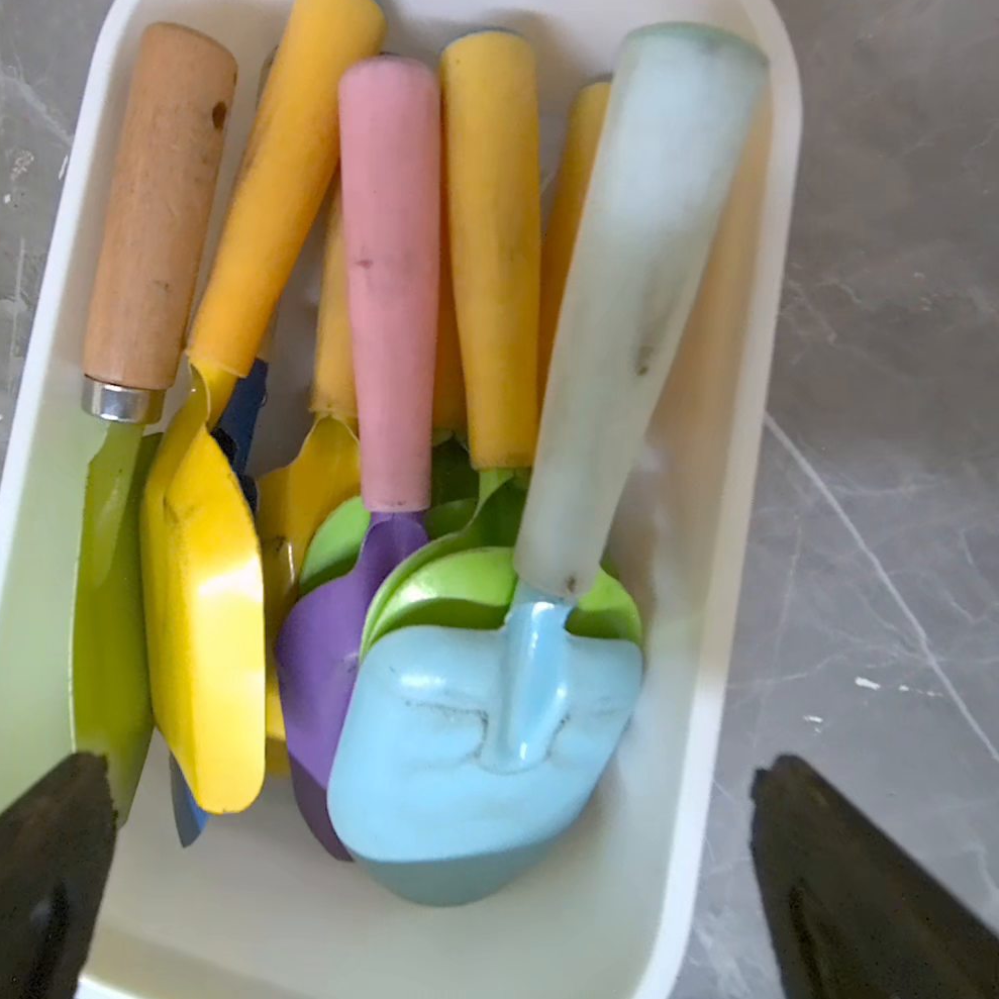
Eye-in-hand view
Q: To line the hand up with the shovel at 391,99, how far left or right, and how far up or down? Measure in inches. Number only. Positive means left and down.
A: (+0.3, -3.0)
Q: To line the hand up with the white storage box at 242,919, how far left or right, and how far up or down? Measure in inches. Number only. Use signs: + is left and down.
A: (+1.9, +4.2)
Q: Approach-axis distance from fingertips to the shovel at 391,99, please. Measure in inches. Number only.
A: 4.5
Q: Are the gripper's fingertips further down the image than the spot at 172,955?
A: no
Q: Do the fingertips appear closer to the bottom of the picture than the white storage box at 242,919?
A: no
